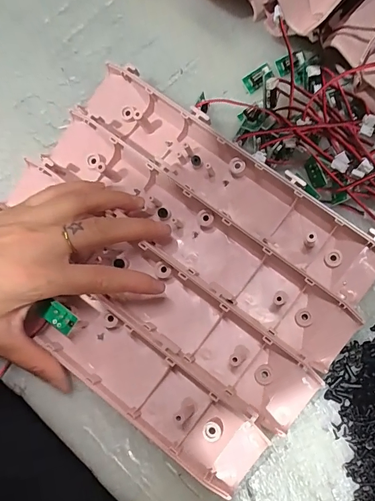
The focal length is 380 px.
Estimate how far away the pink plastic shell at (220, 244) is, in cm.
28.9
